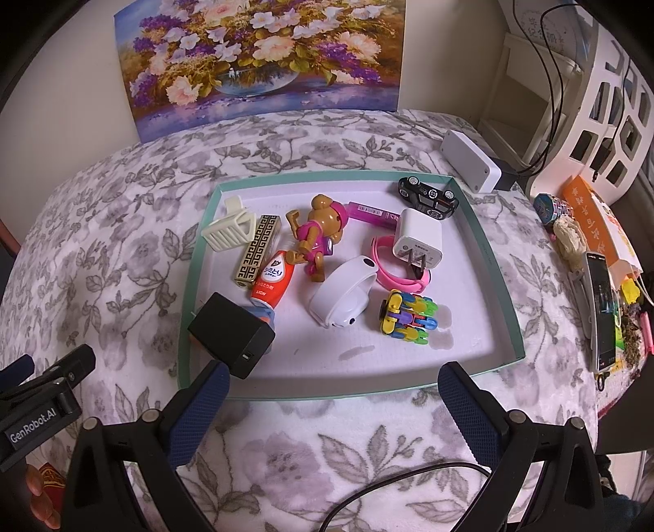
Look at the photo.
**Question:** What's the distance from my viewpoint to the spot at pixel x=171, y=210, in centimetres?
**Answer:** 28.3 centimetres

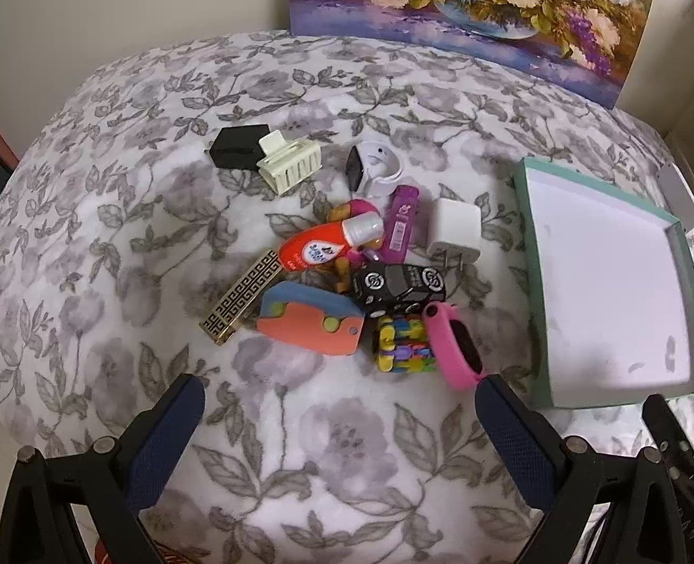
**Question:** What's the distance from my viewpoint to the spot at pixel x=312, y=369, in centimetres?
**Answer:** 21.9 centimetres

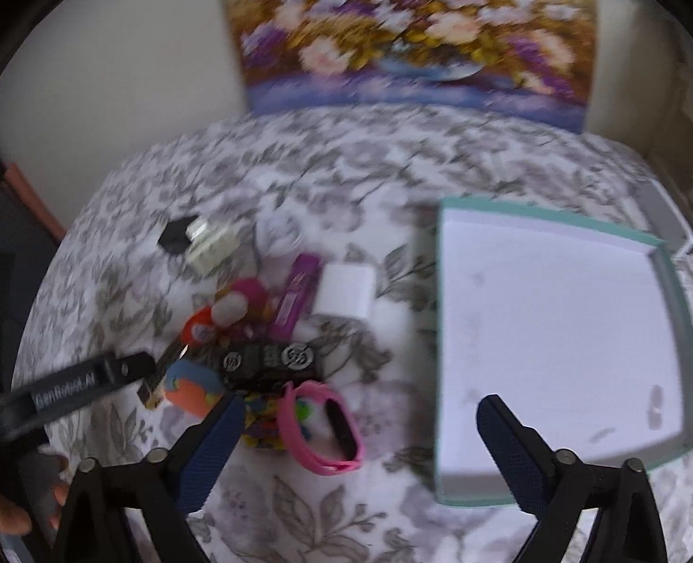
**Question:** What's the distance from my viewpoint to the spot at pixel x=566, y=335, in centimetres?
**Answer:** 17.6 centimetres

